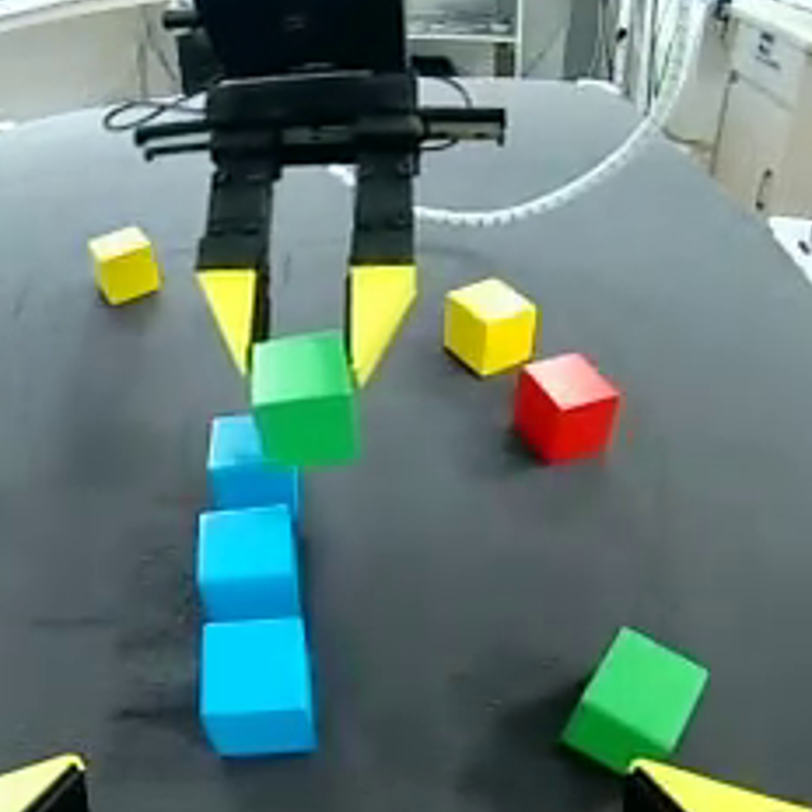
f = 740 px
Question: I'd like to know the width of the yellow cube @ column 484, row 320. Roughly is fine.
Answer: about 4 centimeters

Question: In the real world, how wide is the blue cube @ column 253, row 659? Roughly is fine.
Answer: about 3 centimeters

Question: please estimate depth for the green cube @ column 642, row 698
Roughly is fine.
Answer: about 19 centimeters

